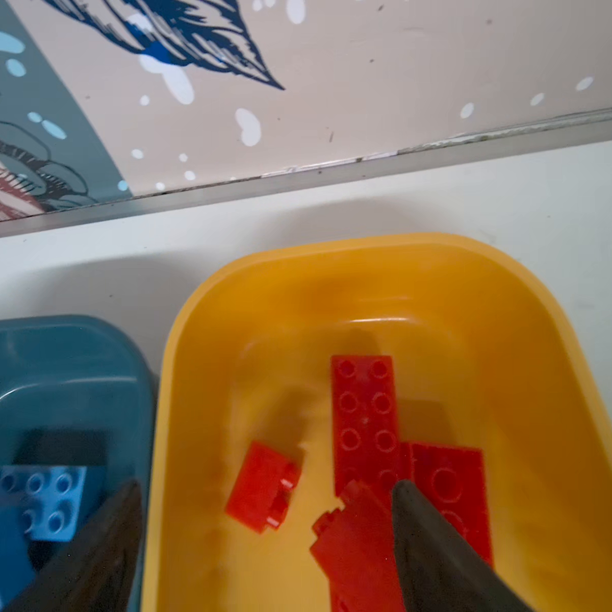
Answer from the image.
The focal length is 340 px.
Which side of the blue lego at (55,493) do I nudge, left or right, so it ends up farther from the middle of the image? right
If the image is split into two equal columns numbered 0 and 1 from the left, which holds the yellow plastic tub at (433,300), column 1 or column 0? column 1
If a printed copy of the photo were rotated by 180 degrees twice, where would the blue lego at (55,493) be, right or left? left
